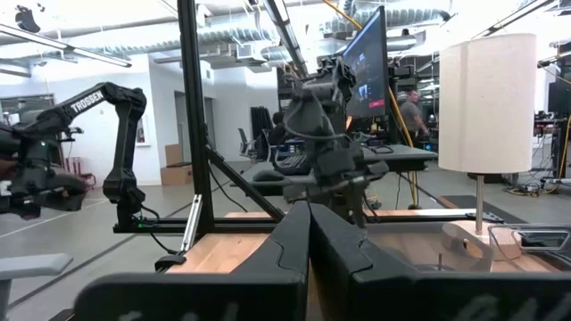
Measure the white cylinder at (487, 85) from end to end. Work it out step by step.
Real size ≈ 23.7 cm
Opposite edges: (486, 172), (488, 38)
Size in the image = √((488 - 486)² + (172 - 38)²) = 134 px
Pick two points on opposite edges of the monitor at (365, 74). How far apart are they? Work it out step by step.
Real size ≈ 35.6 cm
Opposite edges: (364, 26), (367, 116)
Size in the image = √((367 - 364)² + (116 - 26)²) = 90 px
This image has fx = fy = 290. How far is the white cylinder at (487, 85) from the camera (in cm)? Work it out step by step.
Depth = focal length × real size / size in the image = 290 × 23.7 / 134 = 51.3 cm
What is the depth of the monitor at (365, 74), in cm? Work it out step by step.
Depth = focal length × real size / size in the image = 290 × 35.6 / 90 = 114.7 cm
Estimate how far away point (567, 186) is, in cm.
346.4
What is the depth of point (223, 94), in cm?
531.2
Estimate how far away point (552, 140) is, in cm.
348.5
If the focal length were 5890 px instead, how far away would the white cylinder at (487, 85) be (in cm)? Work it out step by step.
Depth = focal length × real size / size in the image = 5890 × 23.7 / 134 = 1041.7 cm
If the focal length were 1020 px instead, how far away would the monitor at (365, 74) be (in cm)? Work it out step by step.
Depth = focal length × real size / size in the image = 1020 × 35.6 / 90 = 403.5 cm
